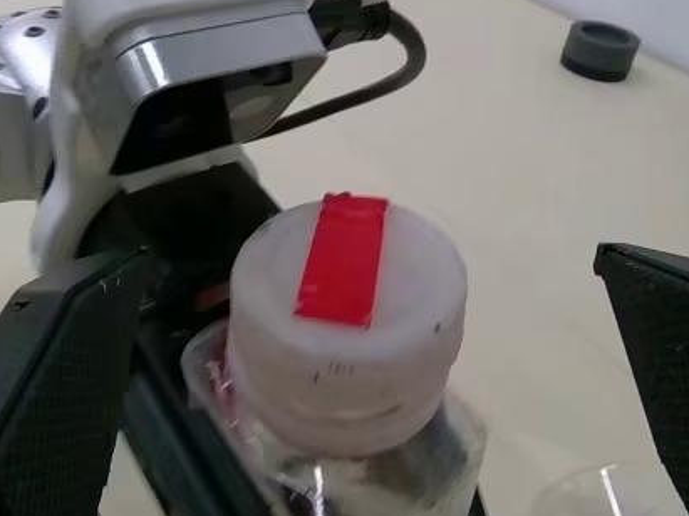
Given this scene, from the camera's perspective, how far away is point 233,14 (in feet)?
0.374

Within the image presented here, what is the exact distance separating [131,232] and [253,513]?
0.069m

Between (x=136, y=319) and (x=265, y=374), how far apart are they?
0.88 inches

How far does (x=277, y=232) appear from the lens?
120 mm

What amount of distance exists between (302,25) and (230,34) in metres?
0.015

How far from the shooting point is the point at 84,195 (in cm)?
15.3

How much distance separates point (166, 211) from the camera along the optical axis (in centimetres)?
15.4

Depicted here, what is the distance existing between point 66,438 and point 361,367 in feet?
0.141

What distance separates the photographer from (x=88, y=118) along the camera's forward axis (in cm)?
13.0

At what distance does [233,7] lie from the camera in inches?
4.48

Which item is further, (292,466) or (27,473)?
(292,466)

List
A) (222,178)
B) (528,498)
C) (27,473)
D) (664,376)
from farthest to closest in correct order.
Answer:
(528,498) > (222,178) > (664,376) > (27,473)

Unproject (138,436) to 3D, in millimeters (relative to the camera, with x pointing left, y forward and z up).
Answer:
(42, 136, -36)

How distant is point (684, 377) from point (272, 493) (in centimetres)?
6.6

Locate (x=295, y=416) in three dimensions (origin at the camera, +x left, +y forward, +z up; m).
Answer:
(0.008, 0.106, -0.025)

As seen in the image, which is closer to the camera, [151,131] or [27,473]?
[27,473]

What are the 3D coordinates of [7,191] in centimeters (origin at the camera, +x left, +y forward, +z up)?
(11.0, 20.8, 2.1)

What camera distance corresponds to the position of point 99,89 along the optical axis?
0.118 m

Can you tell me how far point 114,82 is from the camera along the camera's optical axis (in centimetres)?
11.2

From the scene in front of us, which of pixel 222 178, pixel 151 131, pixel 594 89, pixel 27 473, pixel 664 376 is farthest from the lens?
pixel 594 89

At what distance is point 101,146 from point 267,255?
4.7cm

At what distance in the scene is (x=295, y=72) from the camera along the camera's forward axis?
0.127 m

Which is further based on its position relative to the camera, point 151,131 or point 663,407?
point 151,131
